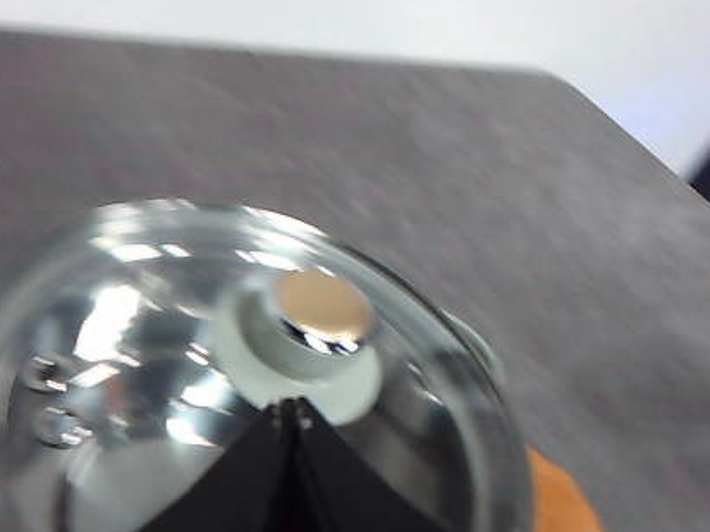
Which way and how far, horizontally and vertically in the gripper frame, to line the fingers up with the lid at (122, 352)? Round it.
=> left: 8 cm / down: 10 cm
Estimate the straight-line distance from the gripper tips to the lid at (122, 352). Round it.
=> 26 cm
